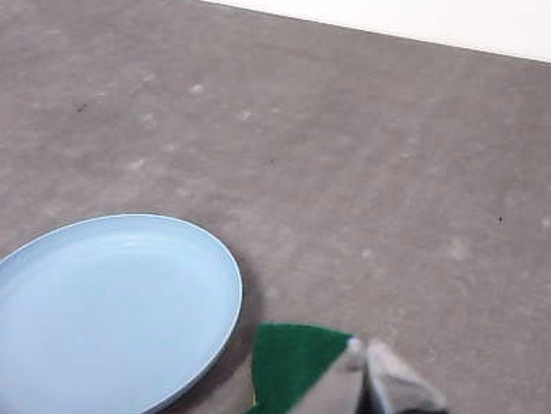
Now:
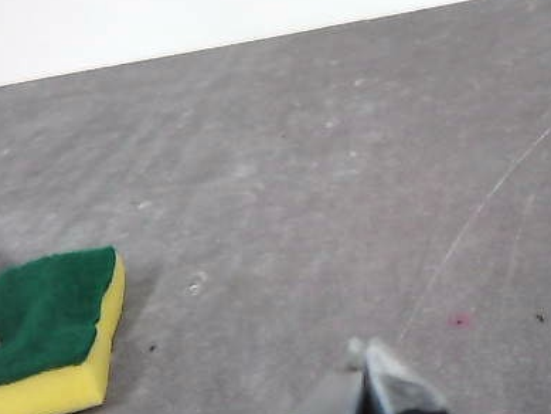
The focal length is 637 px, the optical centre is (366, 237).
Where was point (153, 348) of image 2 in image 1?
out of view
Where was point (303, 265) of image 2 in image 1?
[501, 406]
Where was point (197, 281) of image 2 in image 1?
hidden
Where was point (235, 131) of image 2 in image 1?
[456, 188]
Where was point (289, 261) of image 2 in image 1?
[489, 394]
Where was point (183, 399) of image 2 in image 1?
out of view
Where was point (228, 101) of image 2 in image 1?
[453, 139]
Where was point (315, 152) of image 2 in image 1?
[528, 257]
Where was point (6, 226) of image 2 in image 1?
[248, 223]
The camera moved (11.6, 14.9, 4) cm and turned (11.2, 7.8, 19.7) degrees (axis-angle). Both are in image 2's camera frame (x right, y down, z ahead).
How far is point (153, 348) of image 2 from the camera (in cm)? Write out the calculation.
Same point in image 1: out of view, so can't triangulate
Depth by eye ≈ 33.5 cm
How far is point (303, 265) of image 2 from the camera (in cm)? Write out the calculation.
Same point in image 1: (501, 406)
Lens distortion: small
With the camera's turn undone = (501, 406) rotated by (-11.2, -7.8, -19.7) degrees = (492, 495)
Shift in y = 495 − 265 = 230 px
Pixels from centre = 495 − 237 = 258 px
Depth = (focal length × move down − pixels from centre × move ahead) ÷ shift = (637 × 14.9 − 258 × 4) ÷ 230 = (9491.3 − 1032) ÷ 230 = 8459.3 ÷ 230 = 36.8 cm
